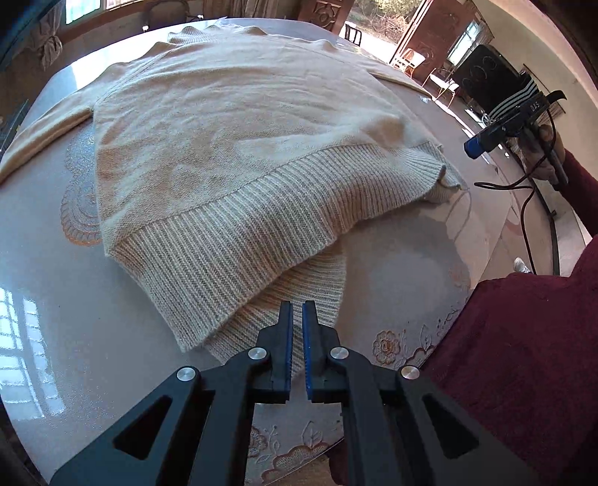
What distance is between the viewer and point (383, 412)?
47 mm

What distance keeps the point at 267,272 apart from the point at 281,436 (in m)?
0.108

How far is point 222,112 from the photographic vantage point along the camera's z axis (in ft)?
0.628

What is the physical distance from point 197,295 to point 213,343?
0.097 ft

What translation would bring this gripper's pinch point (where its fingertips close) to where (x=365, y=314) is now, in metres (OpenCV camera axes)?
(0.050, 0.011, 0.021)

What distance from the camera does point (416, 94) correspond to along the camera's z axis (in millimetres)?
394

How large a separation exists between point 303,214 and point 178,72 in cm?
26.8

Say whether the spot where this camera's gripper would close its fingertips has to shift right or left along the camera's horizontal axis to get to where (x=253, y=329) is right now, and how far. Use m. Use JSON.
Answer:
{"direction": "left", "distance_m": 0.024}

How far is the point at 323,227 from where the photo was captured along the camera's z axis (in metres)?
0.154

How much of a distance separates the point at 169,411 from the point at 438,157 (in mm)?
326

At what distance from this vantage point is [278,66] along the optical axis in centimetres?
25.5

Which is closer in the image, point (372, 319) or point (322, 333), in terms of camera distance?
point (322, 333)

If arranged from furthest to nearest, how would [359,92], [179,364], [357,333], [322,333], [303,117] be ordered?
[359,92], [303,117], [357,333], [179,364], [322,333]

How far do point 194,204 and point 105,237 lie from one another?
69 mm

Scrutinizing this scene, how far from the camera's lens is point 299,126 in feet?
0.665

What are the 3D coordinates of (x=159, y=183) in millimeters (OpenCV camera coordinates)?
(-102, -50, 146)

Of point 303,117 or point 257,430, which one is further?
point 303,117

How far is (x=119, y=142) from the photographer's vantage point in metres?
0.152

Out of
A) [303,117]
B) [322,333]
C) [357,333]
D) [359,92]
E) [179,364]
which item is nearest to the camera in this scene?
[322,333]

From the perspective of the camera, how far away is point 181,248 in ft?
0.416

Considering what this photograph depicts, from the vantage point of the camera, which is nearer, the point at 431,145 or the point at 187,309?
the point at 187,309

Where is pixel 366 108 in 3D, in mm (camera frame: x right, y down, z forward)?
(92, -181, 244)

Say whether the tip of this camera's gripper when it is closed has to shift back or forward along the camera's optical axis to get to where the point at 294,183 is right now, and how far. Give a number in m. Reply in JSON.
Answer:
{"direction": "forward", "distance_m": 0.027}

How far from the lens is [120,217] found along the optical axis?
12.4 centimetres

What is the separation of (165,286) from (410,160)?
0.252m

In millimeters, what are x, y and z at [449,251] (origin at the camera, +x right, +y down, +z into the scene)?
(163, 1, 202)

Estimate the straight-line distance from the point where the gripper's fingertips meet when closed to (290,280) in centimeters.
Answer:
2.4
